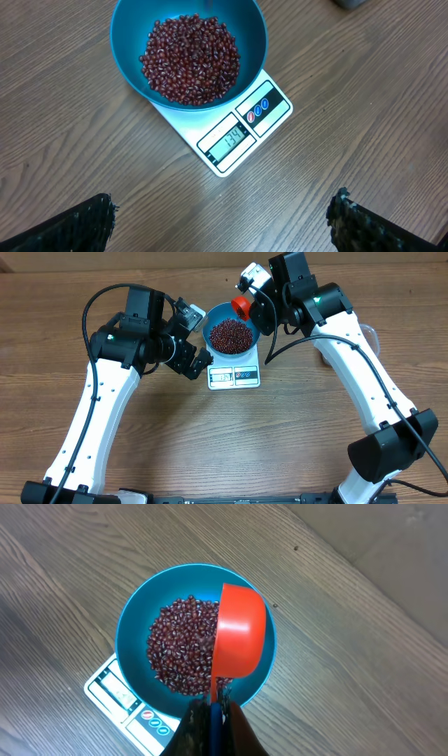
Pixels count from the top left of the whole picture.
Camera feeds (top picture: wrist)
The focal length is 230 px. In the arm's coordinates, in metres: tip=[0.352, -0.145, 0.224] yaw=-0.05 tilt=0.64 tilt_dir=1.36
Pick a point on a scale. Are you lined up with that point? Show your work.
Scale: pixel (183, 129)
Going straight down, the gripper lands at: (204, 178)
Offset right in the picture ≈ -0.029 m
Offset up in the picture ≈ 0.065 m
Picture right, in the arm's axes = (cos(yaw), sin(yaw)) = (cos(-0.05), sin(-0.05)) = (0.999, -0.050)
Picture up, in the arm's axes = (-sin(yaw), cos(yaw)) = (0.050, 0.999)
Move = offset right × picture right + offset up × picture up = -0.029 × (0.999, -0.050) + 0.065 × (0.050, 0.999) = (-0.026, 0.066) m
Goal = tip + move = (0.352, -0.145) + (-0.026, 0.066) = (0.326, -0.079) m
Length of the move = √((-0.026)² + 0.066²) = 0.071 m
Lined up (within 0.02 m)? 0.071 ≥ 0.02, so no
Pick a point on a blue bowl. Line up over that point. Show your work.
Blue bowl: pixel (129, 34)
Going straight down, the gripper lands at: (204, 178)
Offset right in the picture ≈ -0.093 m
Offset up in the picture ≈ 0.166 m
Picture right, in the arm's axes = (cos(yaw), sin(yaw)) = (cos(-0.05), sin(-0.05)) = (0.999, -0.050)
Picture up, in the arm's axes = (-sin(yaw), cos(yaw)) = (0.050, 0.999)
Move = offset right × picture right + offset up × picture up = -0.093 × (0.999, -0.050) + 0.166 × (0.050, 0.999) = (-0.085, 0.170) m
Goal = tip + move = (0.352, -0.145) + (-0.085, 0.170) = (0.267, 0.025) m
Length of the move = √((-0.085)² + 0.170²) = 0.190 m
Lined up before the move (within 0.02 m)? 0.190 ≥ 0.02, so no
